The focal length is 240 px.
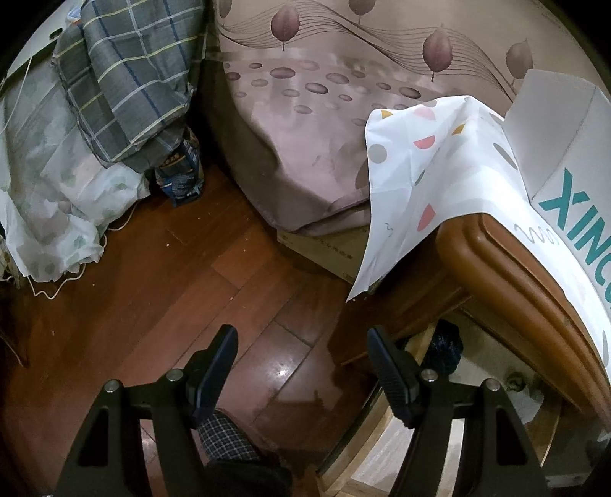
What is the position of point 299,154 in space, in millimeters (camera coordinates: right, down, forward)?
(-4, -215, 430)

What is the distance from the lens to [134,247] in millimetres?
621

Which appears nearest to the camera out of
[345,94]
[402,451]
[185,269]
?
[402,451]

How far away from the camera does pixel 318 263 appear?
61.2cm

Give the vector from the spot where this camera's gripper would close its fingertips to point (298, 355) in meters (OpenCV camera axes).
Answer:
(-0.008, 0.175, 0.376)

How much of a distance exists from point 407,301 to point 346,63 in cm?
41.1

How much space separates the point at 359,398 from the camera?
464mm

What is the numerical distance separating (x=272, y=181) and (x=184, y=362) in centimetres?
46.6

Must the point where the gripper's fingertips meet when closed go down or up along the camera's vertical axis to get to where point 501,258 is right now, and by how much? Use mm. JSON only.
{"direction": "up", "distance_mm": 37}

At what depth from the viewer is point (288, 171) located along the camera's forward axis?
1.438 feet

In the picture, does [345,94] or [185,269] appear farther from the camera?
[185,269]

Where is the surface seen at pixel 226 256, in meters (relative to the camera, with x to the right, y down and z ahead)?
(-0.207, -0.019, 0.626)

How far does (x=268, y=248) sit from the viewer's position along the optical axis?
0.646 meters

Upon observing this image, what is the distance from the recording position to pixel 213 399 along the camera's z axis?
0.243 feet

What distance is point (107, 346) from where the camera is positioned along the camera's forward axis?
45.5 centimetres

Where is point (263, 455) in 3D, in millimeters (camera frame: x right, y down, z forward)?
(-85, 425, 387)

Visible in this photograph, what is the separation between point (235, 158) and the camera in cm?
61.0

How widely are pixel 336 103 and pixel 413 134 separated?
0.542 ft

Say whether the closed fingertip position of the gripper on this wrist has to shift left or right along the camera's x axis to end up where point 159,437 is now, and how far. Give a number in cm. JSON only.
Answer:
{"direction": "left", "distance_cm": 3.9}

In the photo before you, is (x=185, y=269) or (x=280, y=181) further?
(x=185, y=269)

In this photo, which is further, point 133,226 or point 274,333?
point 133,226

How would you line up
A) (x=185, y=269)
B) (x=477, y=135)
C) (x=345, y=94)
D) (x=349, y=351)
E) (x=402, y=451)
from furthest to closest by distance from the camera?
(x=185, y=269), (x=349, y=351), (x=345, y=94), (x=402, y=451), (x=477, y=135)

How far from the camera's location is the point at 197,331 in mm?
515

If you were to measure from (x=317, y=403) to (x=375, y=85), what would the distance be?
65.4 cm

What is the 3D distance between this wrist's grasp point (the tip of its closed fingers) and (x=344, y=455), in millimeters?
161

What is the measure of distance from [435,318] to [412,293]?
33 millimetres

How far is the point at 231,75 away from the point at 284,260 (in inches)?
19.15
